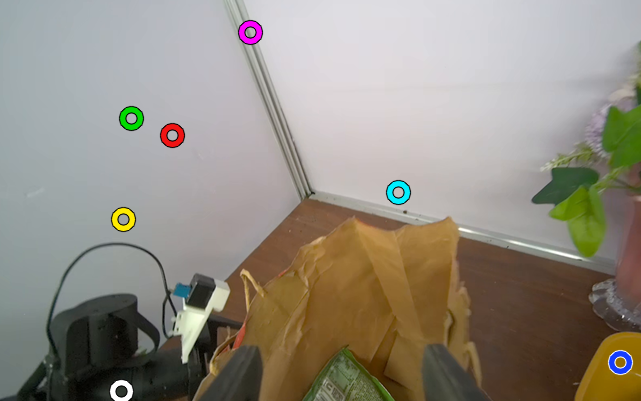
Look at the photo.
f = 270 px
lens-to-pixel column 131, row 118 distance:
545 mm.
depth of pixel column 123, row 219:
567 mm.
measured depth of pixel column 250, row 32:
655 mm.
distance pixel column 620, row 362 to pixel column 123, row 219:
824 mm.
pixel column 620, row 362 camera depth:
326 mm.
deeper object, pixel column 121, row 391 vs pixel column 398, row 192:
Pixel column 398, row 192.
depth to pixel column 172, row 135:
602 mm.
